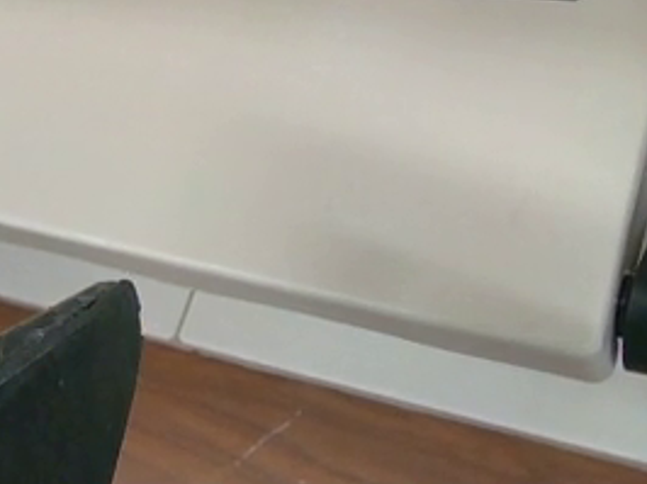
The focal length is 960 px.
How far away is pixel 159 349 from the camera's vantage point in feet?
1.649

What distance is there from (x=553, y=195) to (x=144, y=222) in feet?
0.328

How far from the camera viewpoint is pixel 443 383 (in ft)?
1.347

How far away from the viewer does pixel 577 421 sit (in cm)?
38.2

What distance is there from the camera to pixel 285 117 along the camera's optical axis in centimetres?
23.3

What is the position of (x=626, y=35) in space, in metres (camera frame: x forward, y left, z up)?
(0.205, -0.067, 0.046)

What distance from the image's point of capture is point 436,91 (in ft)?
0.720

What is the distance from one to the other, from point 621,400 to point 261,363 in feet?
0.546

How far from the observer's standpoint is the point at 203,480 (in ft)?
1.540

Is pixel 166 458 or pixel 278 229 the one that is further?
pixel 166 458

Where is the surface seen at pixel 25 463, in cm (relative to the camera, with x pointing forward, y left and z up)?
(11.2, 3.3, -2.5)

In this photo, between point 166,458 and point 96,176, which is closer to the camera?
point 96,176

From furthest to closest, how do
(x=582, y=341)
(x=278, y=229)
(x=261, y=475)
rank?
(x=261, y=475) → (x=278, y=229) → (x=582, y=341)

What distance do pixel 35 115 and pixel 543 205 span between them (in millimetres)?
142

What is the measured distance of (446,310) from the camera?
0.204 meters

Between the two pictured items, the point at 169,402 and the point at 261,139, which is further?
the point at 169,402

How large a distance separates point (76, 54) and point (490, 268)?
13.4 cm

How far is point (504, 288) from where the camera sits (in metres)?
0.200

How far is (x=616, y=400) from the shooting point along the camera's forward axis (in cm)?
37.7

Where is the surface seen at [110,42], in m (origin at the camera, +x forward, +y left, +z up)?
(0.263, 0.057, 0.054)

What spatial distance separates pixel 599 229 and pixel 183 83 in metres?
0.114

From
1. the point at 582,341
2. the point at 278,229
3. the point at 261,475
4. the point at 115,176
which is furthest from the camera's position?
the point at 261,475

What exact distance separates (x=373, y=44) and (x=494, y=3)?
3.1cm
